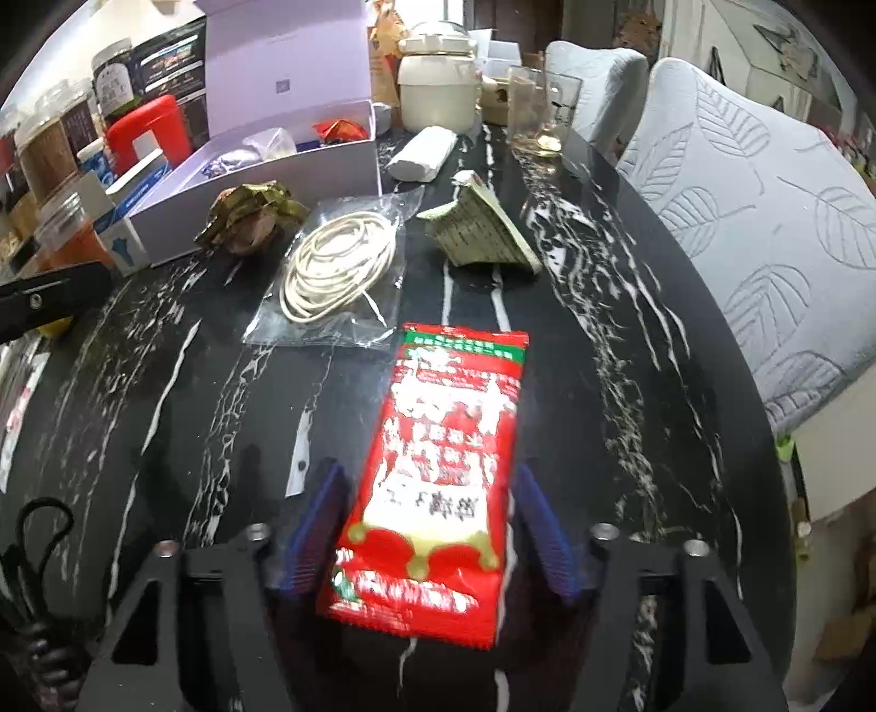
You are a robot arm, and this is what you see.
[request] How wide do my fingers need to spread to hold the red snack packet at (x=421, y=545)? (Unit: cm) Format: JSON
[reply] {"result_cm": 4.9}
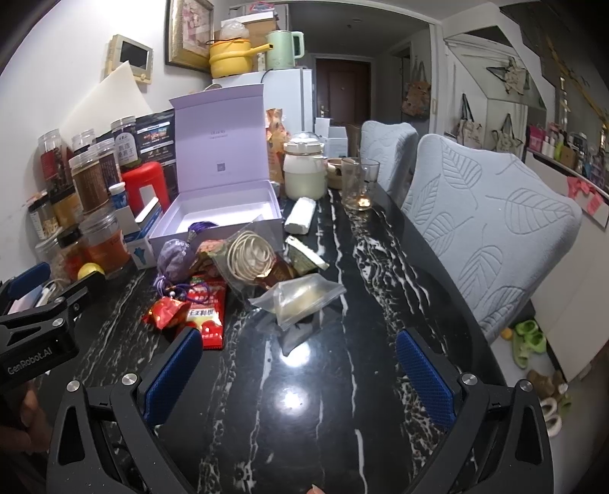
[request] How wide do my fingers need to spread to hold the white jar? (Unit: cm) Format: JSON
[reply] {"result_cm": 9.5}
